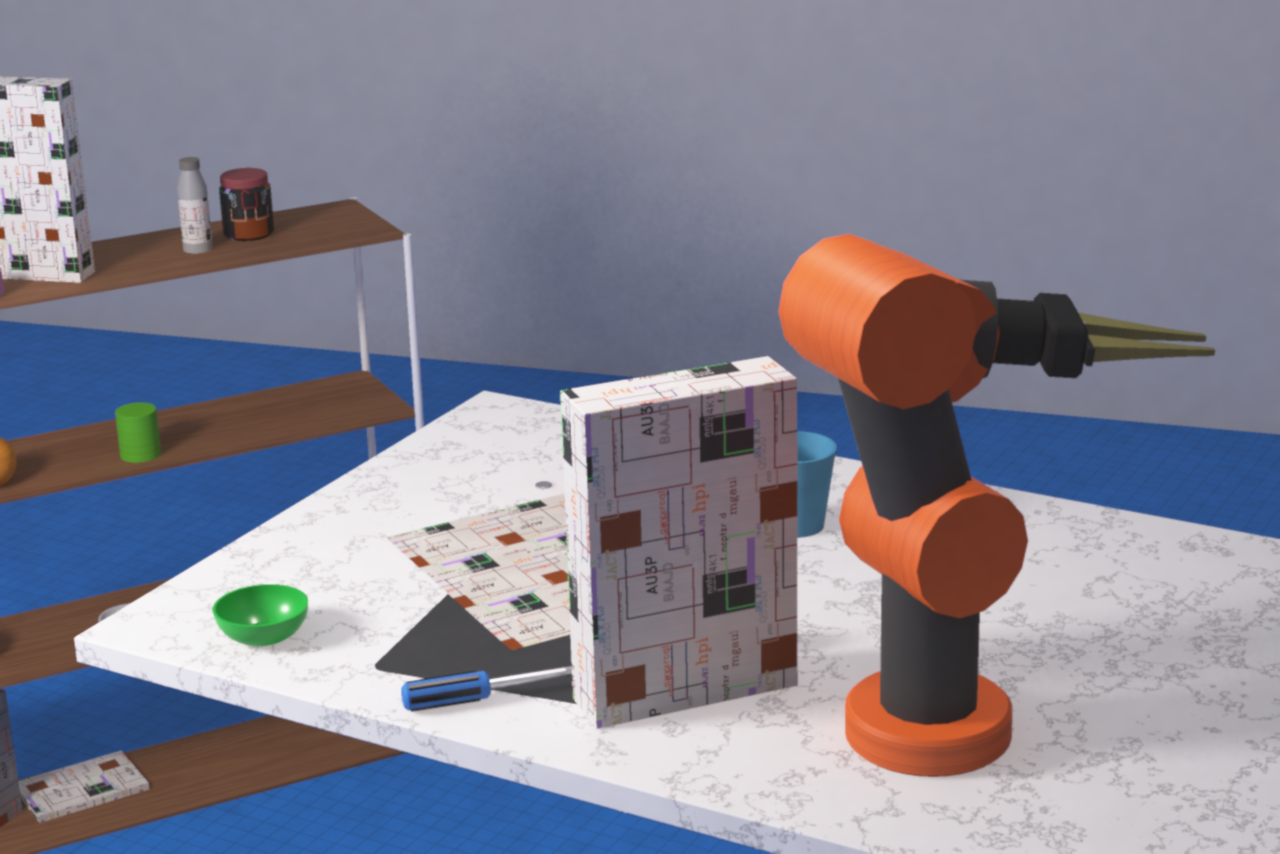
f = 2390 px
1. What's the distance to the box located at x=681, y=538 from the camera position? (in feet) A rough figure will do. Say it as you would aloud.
seven feet
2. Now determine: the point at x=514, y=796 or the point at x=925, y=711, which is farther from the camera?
the point at x=514, y=796
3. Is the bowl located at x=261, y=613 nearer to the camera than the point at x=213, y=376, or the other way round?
the bowl located at x=261, y=613
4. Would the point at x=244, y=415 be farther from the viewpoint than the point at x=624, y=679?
yes
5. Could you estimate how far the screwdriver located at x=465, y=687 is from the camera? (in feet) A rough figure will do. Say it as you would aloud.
seven feet
